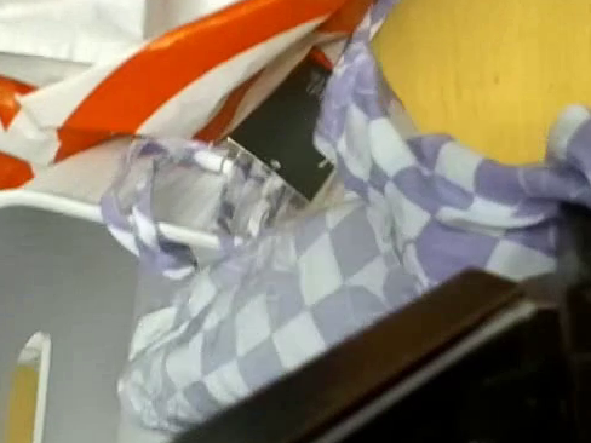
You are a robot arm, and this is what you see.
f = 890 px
**If I'm looking through this camera, how far away is point (49, 426)?**
18 inches

**If I'm looking through this camera, how far away is point (153, 53)?**
14 inches

**If I'm looking through this camera, how far away is point (531, 36)?**
16 inches

**If I'm looking through this camera, how far away is point (42, 311)?**
17 inches

**If I'm looking through this camera, how far away is point (328, 438)?**
4 inches

**If I'm looking through this camera, how far away is point (217, 116)?**
15 inches

**What's the camera depth reading for point (260, 113)?**
16 inches

